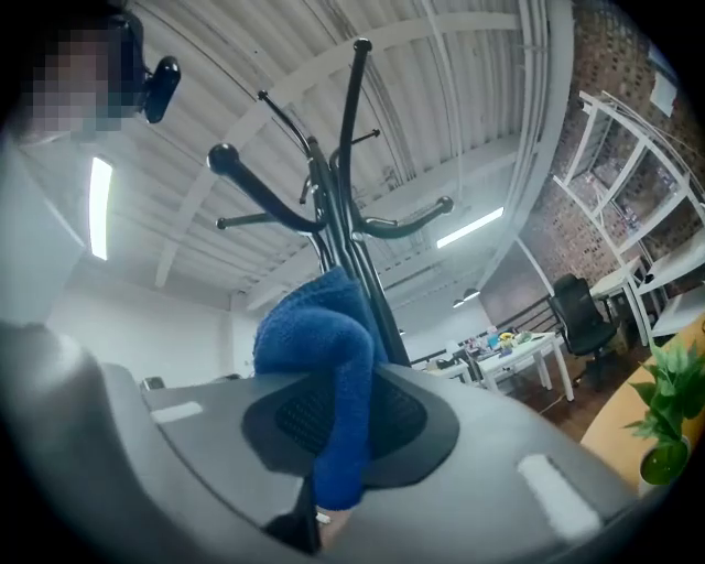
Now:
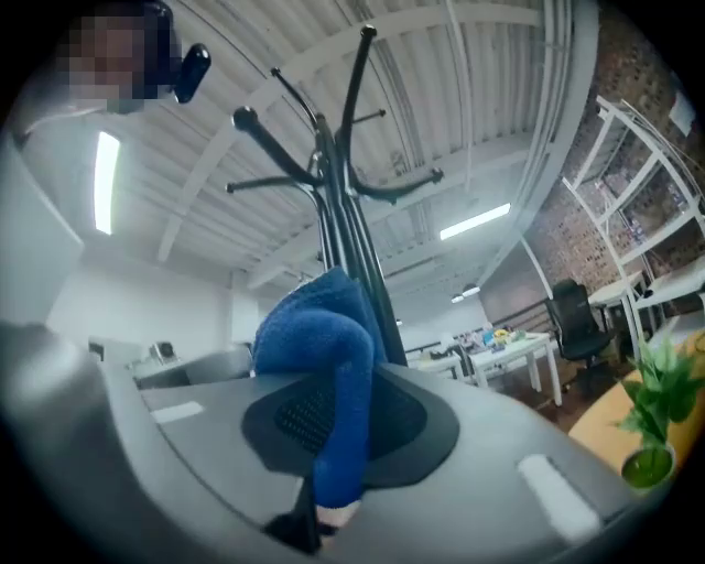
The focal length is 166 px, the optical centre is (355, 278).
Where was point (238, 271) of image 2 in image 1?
[236, 293]
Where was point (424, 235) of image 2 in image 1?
[421, 245]
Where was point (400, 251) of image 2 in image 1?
[398, 263]
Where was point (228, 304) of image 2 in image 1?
[228, 328]
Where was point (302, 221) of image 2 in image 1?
[298, 241]
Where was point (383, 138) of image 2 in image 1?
[374, 153]
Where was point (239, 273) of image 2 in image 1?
[238, 295]
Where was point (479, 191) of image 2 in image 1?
[471, 197]
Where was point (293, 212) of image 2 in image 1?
[289, 232]
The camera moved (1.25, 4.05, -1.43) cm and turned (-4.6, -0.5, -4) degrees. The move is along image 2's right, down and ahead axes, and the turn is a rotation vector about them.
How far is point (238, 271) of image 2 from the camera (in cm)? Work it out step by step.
In image 1: (236, 293)
Lens distortion: too large to triangulate
Depth by eye: about 291.3 cm
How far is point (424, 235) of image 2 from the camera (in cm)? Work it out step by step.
In image 1: (421, 245)
Lens distortion: small
With the camera's turn undone = (421, 245) rotated by (4.6, 0.5, 4) degrees = (427, 236)
Disparity in x = 427 - 424 = 3 px, too small to triangulate
Depth by eye: about 319.5 cm
